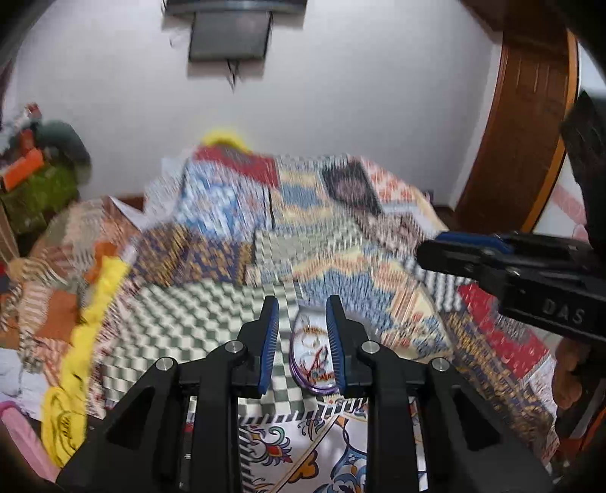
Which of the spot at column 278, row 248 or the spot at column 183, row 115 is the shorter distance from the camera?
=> The spot at column 278, row 248 is nearer.
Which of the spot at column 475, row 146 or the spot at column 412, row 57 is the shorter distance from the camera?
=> The spot at column 412, row 57 is nearer.
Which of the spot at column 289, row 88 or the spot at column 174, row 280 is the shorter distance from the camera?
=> The spot at column 174, row 280 is nearer.
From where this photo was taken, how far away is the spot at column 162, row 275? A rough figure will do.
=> 309 millimetres, roughly.
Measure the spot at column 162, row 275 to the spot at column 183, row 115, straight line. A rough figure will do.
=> 1103 millimetres or so.
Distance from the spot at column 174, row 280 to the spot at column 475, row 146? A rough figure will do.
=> Looks like 2346 millimetres.
